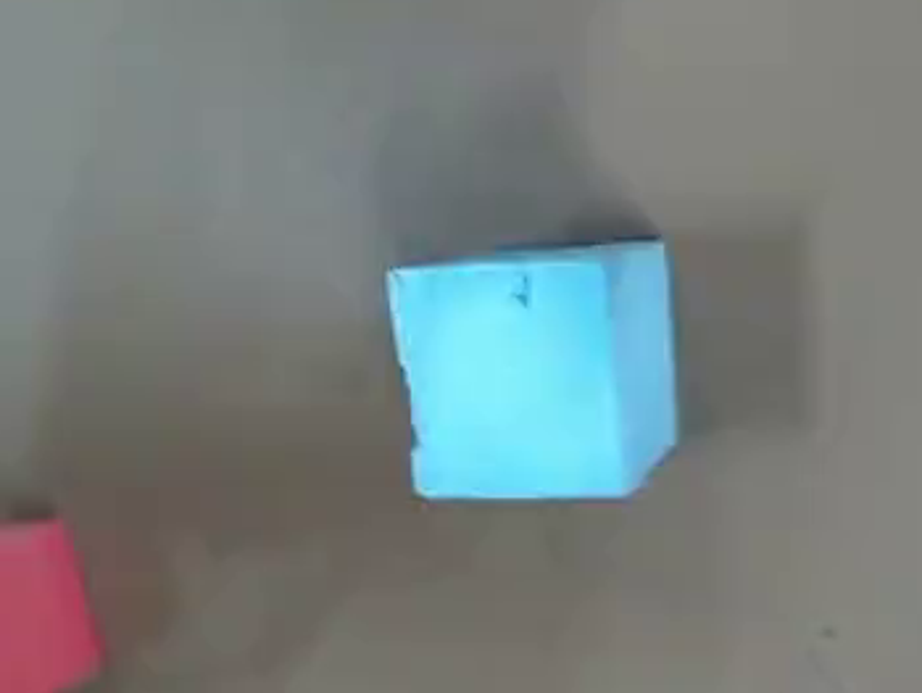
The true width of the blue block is 7.4cm.
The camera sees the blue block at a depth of 25.6cm.
